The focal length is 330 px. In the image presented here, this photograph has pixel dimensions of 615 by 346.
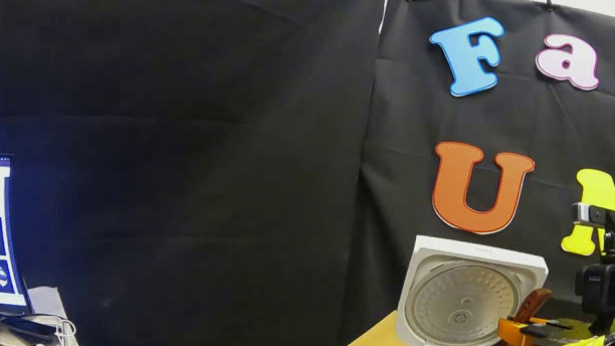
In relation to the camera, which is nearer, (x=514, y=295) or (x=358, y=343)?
(x=514, y=295)

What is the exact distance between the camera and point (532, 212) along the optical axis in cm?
76.8

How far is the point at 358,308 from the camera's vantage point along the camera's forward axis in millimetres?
1032

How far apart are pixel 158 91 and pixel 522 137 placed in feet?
3.309

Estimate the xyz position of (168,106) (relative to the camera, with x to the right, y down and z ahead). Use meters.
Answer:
(-0.324, -0.180, 0.677)

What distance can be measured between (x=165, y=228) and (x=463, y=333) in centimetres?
67.5

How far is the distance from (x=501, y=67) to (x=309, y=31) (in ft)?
2.104

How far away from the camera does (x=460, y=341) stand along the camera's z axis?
0.430 metres

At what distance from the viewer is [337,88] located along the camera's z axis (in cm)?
99.4

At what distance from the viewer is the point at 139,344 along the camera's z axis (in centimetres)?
61.9

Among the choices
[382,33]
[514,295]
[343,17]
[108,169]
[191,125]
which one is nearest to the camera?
[514,295]

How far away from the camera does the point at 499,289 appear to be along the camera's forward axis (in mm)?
395

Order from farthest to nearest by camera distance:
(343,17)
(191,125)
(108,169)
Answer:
(343,17), (191,125), (108,169)

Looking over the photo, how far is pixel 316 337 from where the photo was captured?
3.206 feet

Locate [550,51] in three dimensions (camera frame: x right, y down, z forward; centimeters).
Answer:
(76.9, -51.3, 78.2)

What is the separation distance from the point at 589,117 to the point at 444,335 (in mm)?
866

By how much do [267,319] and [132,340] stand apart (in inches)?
16.63

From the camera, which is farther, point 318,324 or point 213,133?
point 318,324

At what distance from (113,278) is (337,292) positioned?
73.3 cm

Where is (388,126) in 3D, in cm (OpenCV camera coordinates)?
(26.8, -18.5, 105.6)

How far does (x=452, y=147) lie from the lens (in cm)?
94.9

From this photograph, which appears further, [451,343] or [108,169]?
[108,169]

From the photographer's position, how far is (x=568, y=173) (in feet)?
2.357
